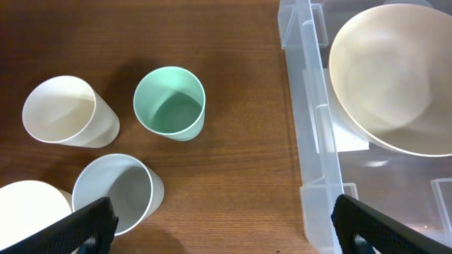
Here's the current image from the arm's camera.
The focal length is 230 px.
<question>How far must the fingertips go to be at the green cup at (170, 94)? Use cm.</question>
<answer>About 24 cm.</answer>
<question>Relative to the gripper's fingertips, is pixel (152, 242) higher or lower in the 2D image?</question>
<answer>Lower.</answer>
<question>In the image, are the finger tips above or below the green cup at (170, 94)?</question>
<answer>Below.</answer>
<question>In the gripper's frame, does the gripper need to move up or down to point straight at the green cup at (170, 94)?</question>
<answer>Down.</answer>
